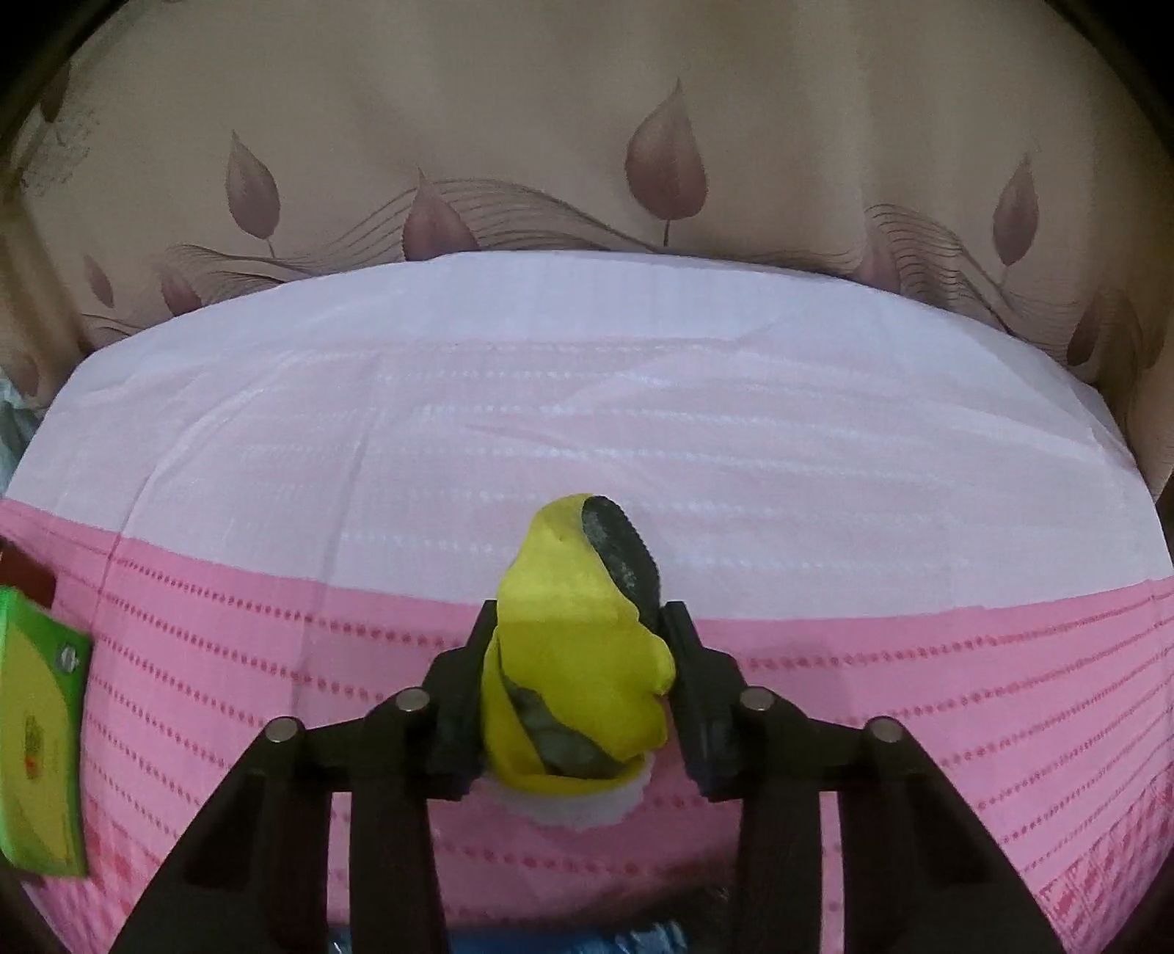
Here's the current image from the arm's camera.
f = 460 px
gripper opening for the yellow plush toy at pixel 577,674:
4 centimeters
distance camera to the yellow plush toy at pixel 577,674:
9 centimeters
